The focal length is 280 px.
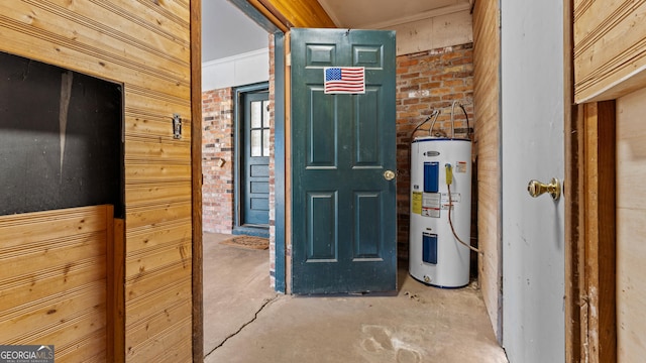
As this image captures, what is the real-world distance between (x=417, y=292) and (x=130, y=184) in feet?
7.22

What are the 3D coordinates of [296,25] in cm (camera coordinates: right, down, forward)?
(-22, -131, 237)

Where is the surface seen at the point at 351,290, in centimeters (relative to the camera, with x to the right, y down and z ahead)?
(24, 90, 231)

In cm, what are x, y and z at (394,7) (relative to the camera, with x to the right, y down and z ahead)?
(72, -176, 286)

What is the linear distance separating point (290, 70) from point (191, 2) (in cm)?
103

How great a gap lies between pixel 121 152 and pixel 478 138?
97.6 inches

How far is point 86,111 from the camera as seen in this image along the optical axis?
1.01 m

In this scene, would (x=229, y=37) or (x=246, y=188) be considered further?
(x=246, y=188)

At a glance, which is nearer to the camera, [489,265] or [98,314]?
[98,314]

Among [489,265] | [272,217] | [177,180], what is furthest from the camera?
[272,217]

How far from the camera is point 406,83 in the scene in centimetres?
310

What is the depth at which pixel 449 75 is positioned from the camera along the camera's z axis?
2.89 m

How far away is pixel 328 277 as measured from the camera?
7.57 ft

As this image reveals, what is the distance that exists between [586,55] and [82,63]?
1.41m

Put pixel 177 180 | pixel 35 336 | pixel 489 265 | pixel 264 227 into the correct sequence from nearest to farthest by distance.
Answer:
pixel 35 336, pixel 177 180, pixel 489 265, pixel 264 227

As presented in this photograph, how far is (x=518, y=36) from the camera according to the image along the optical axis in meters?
1.25

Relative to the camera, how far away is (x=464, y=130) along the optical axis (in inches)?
111

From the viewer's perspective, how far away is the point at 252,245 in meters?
3.80

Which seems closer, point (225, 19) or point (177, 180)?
point (177, 180)

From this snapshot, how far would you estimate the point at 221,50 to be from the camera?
4164 millimetres

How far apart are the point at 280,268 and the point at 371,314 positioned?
810 millimetres

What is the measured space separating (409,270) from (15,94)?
285 centimetres

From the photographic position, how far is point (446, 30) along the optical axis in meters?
2.89
